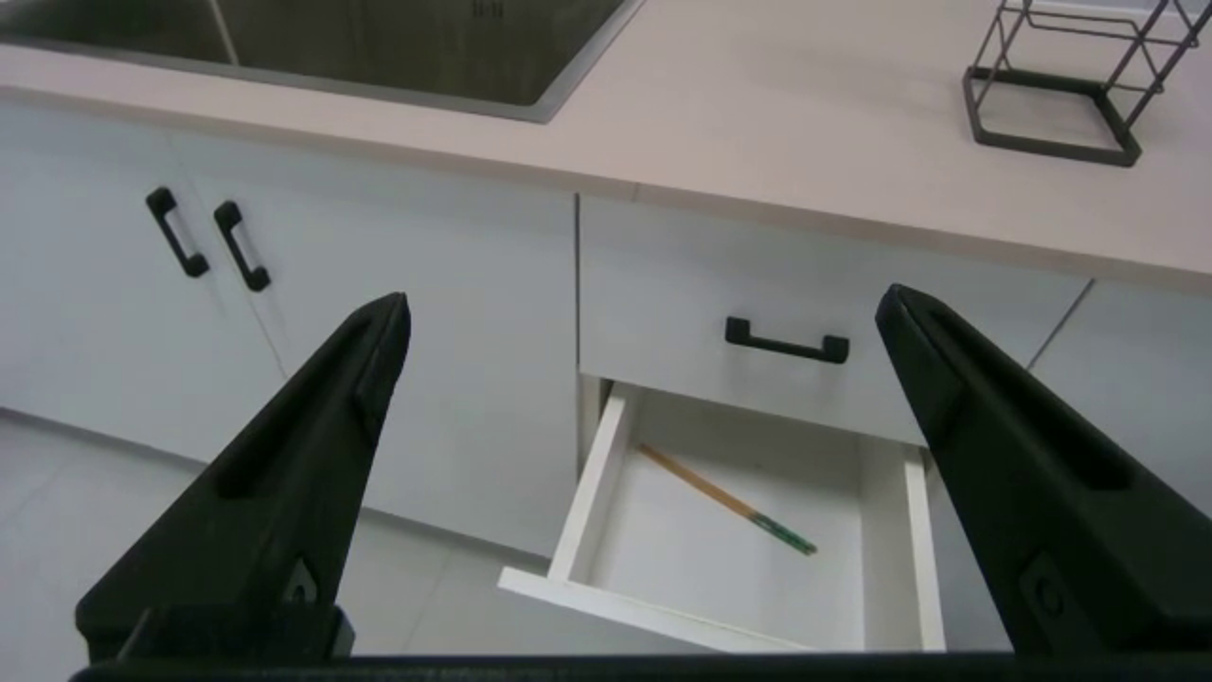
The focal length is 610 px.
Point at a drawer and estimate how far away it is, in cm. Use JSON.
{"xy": [667, 567], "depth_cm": 67.7}
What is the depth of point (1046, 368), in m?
0.490
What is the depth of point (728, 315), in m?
0.533
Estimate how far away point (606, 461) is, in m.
0.606
